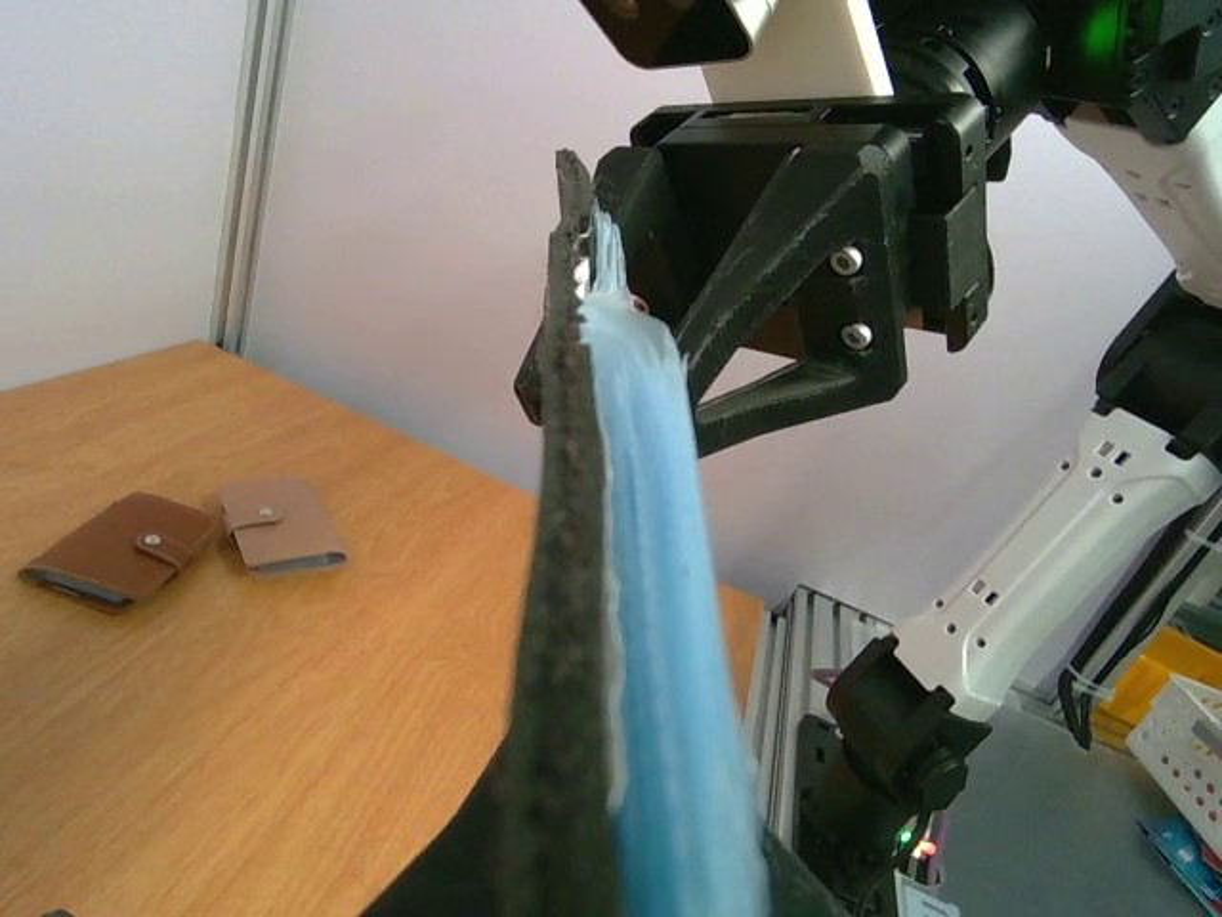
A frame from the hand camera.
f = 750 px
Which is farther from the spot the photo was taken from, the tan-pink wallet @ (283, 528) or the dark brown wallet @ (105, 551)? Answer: The tan-pink wallet.
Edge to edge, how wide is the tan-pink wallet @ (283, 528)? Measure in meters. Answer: 0.079 meters.
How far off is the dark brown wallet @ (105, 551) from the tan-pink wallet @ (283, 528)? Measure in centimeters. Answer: 12.0 centimeters.
